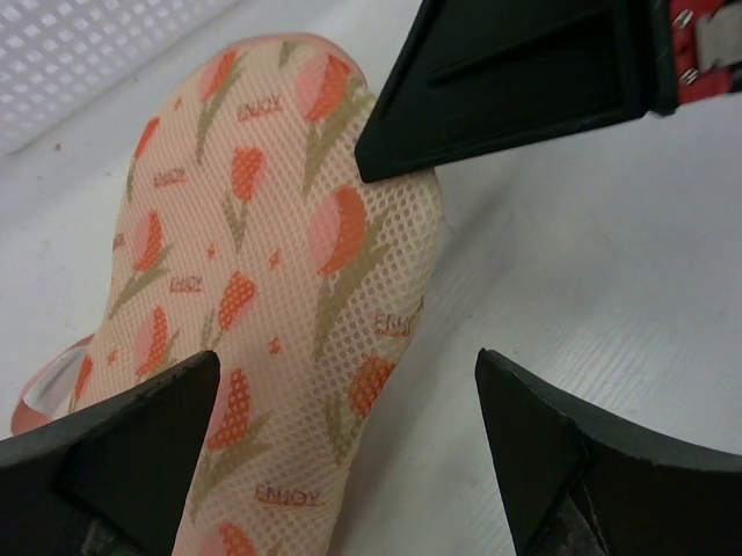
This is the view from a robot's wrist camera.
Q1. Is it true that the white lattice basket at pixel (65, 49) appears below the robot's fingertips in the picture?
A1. no

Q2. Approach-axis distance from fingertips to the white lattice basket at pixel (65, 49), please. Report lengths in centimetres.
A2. 19.2 centimeters

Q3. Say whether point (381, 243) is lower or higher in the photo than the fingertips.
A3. higher

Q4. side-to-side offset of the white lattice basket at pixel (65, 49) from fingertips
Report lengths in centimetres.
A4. 17.1 centimeters left

